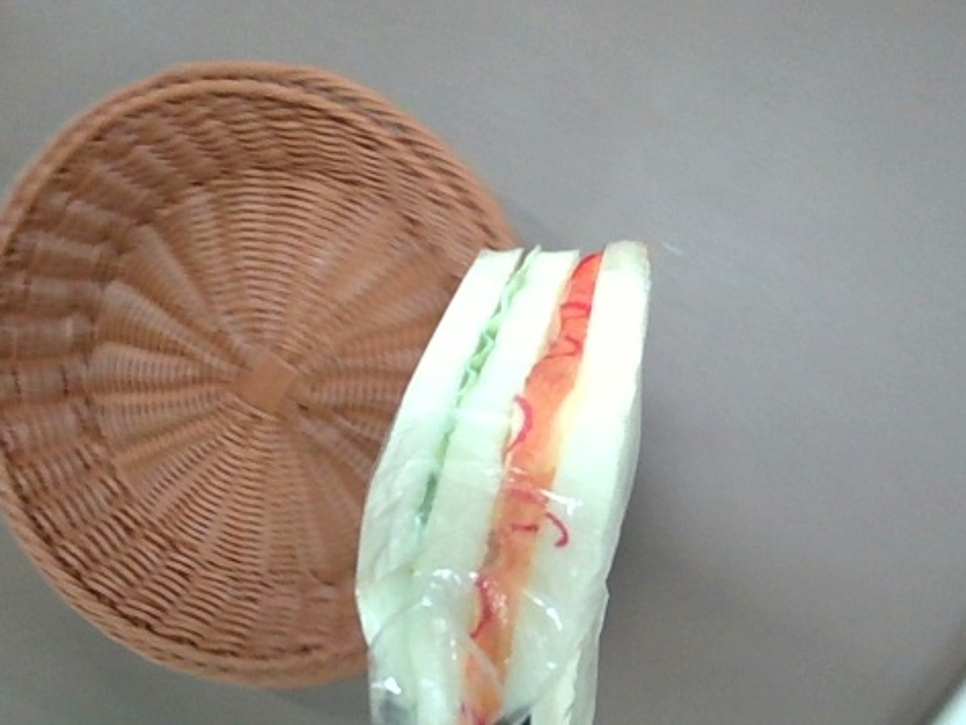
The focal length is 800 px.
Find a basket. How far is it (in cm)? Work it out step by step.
Pixel: (193, 470)
Opposite edges: (110, 635), (312, 70)
Size in pixels = sqrt((312 - 110)^2 + (635 - 70)^2) = 600 px
Physical size: about 28.8 cm
Depth = focal length * physical size / size in pixels = 800 * 28.8 / 600 = 38.4 cm
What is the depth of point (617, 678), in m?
0.42
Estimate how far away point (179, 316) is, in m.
0.41
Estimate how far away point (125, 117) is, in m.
0.36
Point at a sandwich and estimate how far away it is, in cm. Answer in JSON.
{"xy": [514, 510], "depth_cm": 14.7}
